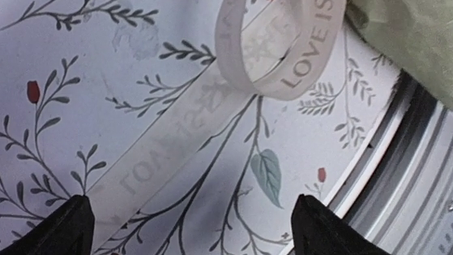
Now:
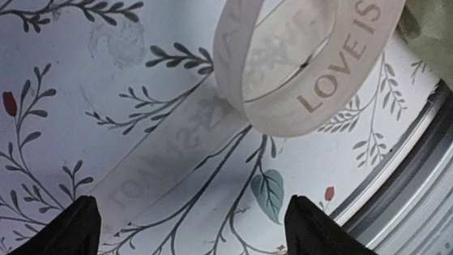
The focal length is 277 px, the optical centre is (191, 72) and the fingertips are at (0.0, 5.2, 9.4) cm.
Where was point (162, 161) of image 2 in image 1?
[172, 141]
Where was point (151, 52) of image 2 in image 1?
[163, 47]
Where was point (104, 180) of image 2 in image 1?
[116, 165]
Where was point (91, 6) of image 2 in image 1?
[117, 11]
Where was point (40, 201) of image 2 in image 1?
[48, 192]
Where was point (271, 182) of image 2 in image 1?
[268, 162]
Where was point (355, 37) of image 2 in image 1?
[318, 27]
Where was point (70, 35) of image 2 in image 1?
[97, 33]
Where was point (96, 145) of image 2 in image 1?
[111, 129]
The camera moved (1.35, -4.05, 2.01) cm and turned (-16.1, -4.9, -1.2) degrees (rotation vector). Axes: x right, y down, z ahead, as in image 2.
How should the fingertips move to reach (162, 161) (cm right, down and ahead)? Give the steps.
Match in image 1: (172, 141)
Lens distortion: small
Corrected for the turn = (172, 141) rotated by (16.1, 4.9, 1.2) degrees = (195, 62)
Shift in y = 62 − 161 = -99 px
Pixels from centre = 62 − 72 = -10 px
Depth = (focal length × move down − pixels from centre × move ahead) / shift = (277 × (-4.05) − (-10) × 2.01) / (-99) = (-1121.85 − (-20.1)) / (-99) = -1101.75 / (-99) = 11.1 cm
Right of the camera = (x − centre x) × depth / focal length = (162 − 191) × 11.1 / 277 = -1.2 cm
Down from the camera = (y − centre y) × depth / focal length = (161 − 72) × 11.1 / 277 = 3.6 cm
From the fingertips = (right, down, depth) − fingertips = (-1.2, 3.6, 11.1) − (0.0, 5.2, 9.4) = (-1.2, -1.6, 1.7) cm
If I closed now, would that point be between the fingertips? no
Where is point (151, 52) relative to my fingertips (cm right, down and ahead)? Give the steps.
Match in image 1: (163, 47)
Lens distortion: small
Corrected for the turn = (163, 47) rotated by (16.1, 4.9, 1.2) degrees = (187, -36)
Shift in y = -36 − 52 = -88 px
Pixels from centre = -36 − 72 = -108 px
Depth = (focal length × move down − pixels from centre × move ahead) / shift = (277 × (-4.05) − (-108) × 2.01) / (-88) = (-1121.85 − (-217.08)) / (-88) = -904.77 / (-88) = 10.3 cm
Right of the camera = (x − centre x) × depth / focal length = (151 − 191) × 10.3 / 277 = -1.5 cm
Down from the camera = (y − centre y) × depth / focal length = (52 − 72) × 10.3 / 277 = -0.7 cm
From the fingertips = (right, down, depth) − fingertips = (-1.5, -0.7, 10.3) − (0.0, 5.2, 9.4) = (-1.5, -5.9, 0.9) cm
If I closed now, would that point be between the fingertips? no
